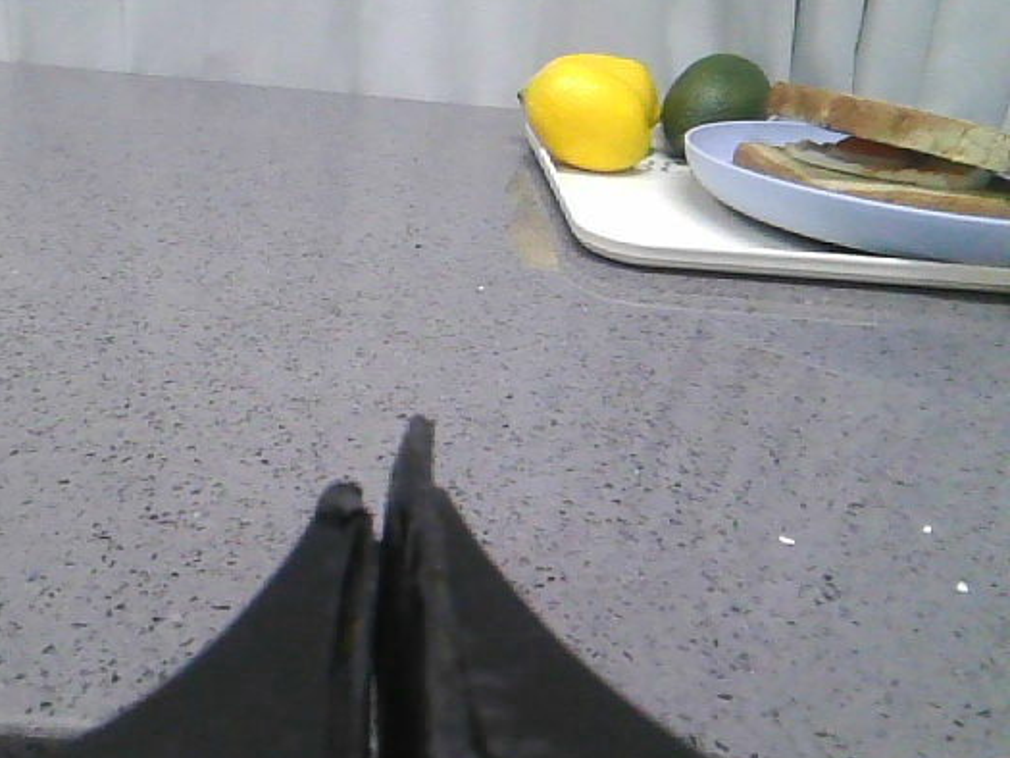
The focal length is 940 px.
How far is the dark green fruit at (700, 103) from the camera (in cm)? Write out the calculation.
True size ≈ 7.1 cm
Edges: (661, 122), (764, 74)
Size in the image = √((764 − 661)² + (122 − 74)²) = 114 px
Depth = focal length × true size / size in the image = 940 × 7.1 / 114 = 58.5 cm
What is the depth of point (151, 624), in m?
0.212
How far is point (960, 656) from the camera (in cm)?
22.3
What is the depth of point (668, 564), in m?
0.245
